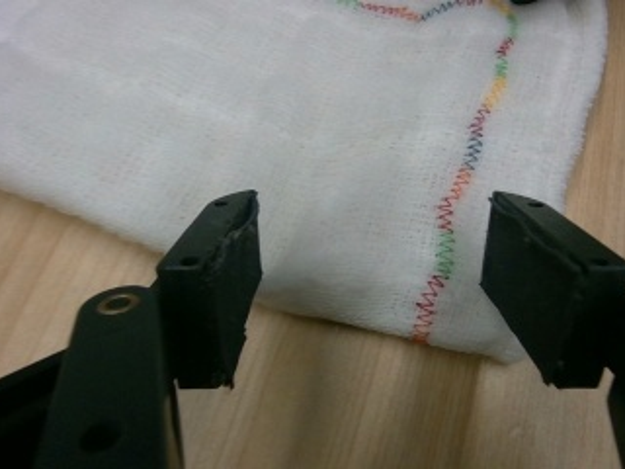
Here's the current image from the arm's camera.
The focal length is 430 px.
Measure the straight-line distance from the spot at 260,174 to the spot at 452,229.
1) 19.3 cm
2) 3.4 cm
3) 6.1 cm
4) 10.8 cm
3
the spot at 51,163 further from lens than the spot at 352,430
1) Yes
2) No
1
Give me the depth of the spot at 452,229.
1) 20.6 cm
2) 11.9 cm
2
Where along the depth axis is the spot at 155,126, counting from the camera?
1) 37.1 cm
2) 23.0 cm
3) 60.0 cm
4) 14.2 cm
4
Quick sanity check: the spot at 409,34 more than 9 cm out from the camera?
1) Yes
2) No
1
